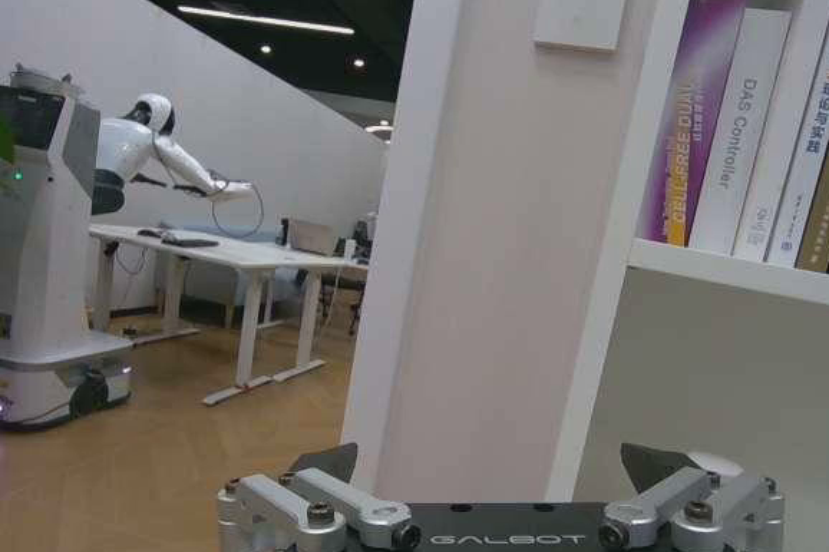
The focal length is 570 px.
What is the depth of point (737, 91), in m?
0.389
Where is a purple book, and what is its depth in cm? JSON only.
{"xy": [667, 212], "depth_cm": 40.9}
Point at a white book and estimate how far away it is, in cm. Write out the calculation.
Location: (763, 29)
Edge pixels: (717, 124), (760, 135)
Apparent size = √((760 - 717)² + (135 - 124)²) = 44 px
True size ≈ 3.0 cm
Depth = focal length · true size / apparent size = 570 · 3.0 / 44 = 38.9 cm
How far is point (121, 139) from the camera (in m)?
2.368
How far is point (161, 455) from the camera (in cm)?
218.8
